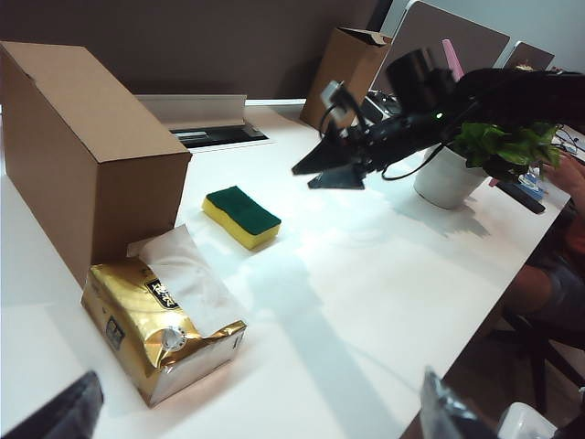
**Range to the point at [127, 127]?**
Approximately 15.8 in.

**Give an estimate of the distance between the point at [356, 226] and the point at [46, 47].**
Approximately 21.1 in.

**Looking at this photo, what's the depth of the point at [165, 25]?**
Approximately 28.3 in.

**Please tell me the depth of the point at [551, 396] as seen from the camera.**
Approximately 69.4 in.

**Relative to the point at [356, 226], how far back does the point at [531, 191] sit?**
Approximately 20.3 in.

